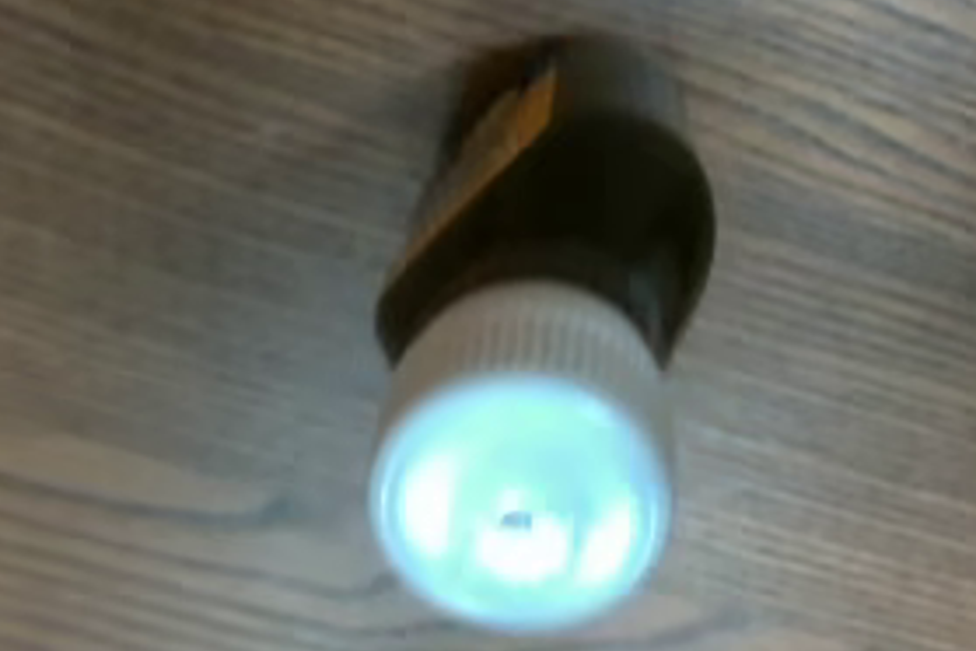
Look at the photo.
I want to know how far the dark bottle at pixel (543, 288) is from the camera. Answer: Roughly 11 cm
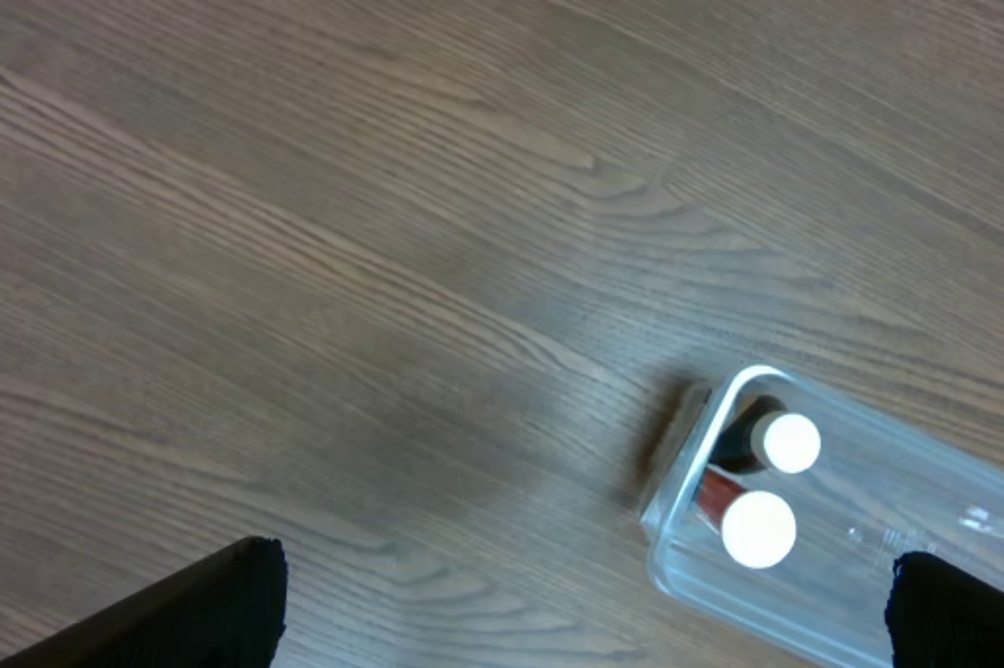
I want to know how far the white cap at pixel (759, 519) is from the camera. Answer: Roughly 28 cm
